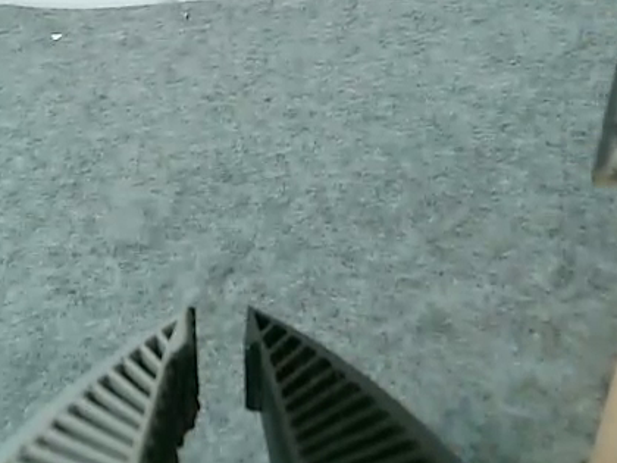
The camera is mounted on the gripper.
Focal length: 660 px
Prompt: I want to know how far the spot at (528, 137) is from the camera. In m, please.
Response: I'd estimate 0.266m.

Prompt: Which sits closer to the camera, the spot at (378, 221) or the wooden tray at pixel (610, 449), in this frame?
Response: The wooden tray at pixel (610, 449), it seems.

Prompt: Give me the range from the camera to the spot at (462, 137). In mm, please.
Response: 274mm.

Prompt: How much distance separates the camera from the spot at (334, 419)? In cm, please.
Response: Its depth is about 9.6cm.

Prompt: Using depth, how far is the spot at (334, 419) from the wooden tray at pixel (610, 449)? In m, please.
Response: Estimated: 0.116m.

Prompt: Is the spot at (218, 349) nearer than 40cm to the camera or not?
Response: yes

